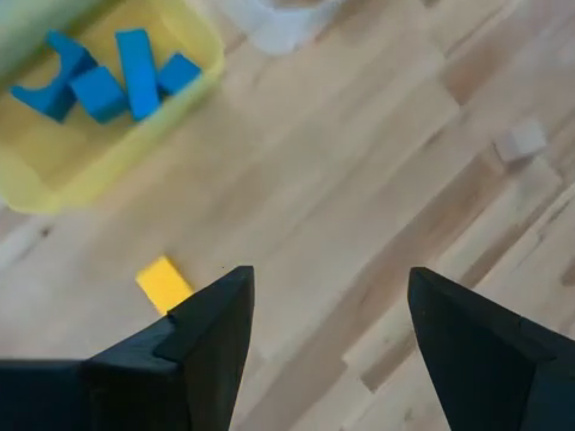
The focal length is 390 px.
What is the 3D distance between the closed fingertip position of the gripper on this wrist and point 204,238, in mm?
240

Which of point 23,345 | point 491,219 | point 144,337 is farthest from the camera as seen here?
point 491,219

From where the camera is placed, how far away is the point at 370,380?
338mm

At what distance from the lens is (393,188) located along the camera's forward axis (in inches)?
13.91

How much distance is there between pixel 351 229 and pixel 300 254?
52 millimetres

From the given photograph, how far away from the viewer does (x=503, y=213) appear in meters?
0.363

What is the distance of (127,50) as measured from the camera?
322 millimetres

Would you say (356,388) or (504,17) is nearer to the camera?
(356,388)

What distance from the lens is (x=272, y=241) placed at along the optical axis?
339 millimetres

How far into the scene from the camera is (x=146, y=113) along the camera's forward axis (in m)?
0.319

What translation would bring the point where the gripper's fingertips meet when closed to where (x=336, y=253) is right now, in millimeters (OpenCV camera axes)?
(29, 13, 235)

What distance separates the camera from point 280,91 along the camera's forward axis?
1.148 ft

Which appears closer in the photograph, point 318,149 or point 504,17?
point 318,149

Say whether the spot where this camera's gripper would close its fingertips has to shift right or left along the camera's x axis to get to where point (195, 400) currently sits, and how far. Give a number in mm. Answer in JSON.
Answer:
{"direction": "left", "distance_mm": 29}

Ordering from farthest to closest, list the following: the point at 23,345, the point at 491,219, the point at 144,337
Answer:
the point at 491,219
the point at 23,345
the point at 144,337

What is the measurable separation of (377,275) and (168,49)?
272 millimetres

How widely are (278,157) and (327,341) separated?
168mm

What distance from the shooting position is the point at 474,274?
355mm

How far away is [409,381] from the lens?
0.342m

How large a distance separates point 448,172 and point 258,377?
9.96 inches

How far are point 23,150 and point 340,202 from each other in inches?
10.59

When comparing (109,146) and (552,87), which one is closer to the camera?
(109,146)

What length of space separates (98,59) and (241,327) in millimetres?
329

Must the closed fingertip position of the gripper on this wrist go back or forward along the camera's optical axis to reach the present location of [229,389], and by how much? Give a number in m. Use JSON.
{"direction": "back", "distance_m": 0.028}

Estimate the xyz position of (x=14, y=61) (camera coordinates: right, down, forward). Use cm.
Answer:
(-21.5, -12.2, 31.4)

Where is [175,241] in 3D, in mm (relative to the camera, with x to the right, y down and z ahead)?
(-94, 22, 331)

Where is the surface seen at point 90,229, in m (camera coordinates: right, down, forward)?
(-0.162, 0.011, 0.325)
